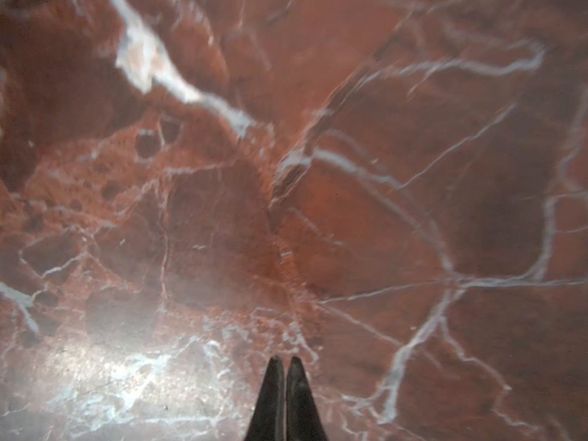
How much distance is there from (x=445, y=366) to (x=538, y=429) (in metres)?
0.071

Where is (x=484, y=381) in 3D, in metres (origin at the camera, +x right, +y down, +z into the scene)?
(0.104, 0.083, 0.144)

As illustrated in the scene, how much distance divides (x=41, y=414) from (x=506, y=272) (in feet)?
0.807

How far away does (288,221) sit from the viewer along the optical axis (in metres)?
0.123

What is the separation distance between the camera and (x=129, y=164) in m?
0.112

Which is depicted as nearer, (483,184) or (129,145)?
(129,145)

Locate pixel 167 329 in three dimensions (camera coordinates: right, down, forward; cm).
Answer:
(-6.2, 5.0, 12.0)

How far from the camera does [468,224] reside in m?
0.134

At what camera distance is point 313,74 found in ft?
0.386

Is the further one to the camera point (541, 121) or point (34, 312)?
point (541, 121)

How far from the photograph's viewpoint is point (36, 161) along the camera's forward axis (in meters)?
0.107

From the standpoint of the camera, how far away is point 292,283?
0.126 m

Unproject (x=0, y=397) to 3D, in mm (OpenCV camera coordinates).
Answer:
(-142, 81, 114)

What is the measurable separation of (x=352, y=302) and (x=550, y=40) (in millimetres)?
152

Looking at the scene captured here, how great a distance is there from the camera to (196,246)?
0.119 m

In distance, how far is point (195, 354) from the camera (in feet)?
0.404

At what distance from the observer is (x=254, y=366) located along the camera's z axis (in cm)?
12.7

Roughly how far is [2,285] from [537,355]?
275mm

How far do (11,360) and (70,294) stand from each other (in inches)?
1.66
